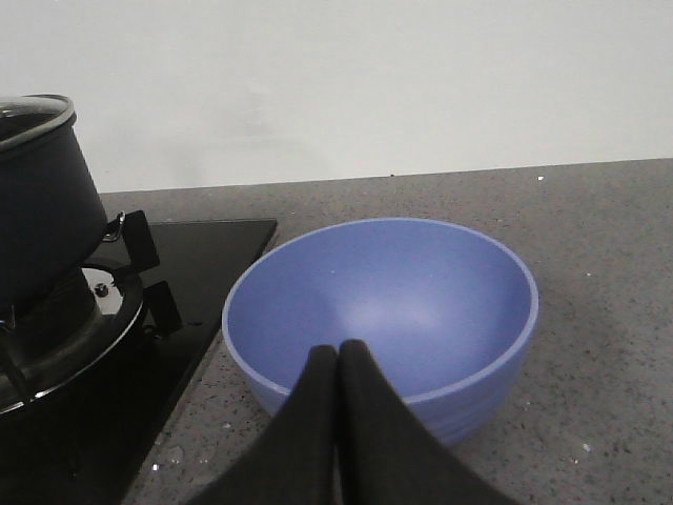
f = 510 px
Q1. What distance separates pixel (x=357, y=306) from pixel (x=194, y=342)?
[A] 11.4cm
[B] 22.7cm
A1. A

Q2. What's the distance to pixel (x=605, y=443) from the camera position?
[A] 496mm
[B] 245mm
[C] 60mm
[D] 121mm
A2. B

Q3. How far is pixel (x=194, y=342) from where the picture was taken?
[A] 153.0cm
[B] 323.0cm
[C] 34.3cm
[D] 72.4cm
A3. C

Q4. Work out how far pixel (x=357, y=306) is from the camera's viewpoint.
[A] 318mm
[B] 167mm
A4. A

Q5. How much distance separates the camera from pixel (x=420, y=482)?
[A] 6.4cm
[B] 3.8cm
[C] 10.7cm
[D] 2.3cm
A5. A

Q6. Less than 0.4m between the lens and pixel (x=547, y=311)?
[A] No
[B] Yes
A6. B

